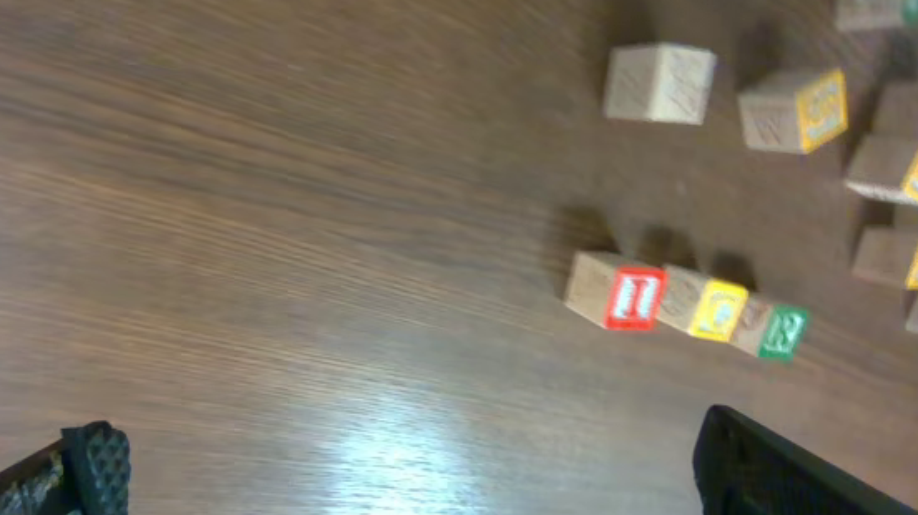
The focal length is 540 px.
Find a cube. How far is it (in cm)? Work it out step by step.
Pixel: (657, 85)
Opposite edges: (656, 120), (662, 44)
Size in the image = sqrt((662 - 656)^2 + (120 - 44)^2) = 76 px
Actual size ≈ 3.1 cm
Depth = focal length * actual size / size in the image = 540 * 3.1 / 76 = 22.0 cm
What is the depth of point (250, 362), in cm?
23.2
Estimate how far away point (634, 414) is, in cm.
32.1
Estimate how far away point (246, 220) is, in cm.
21.5
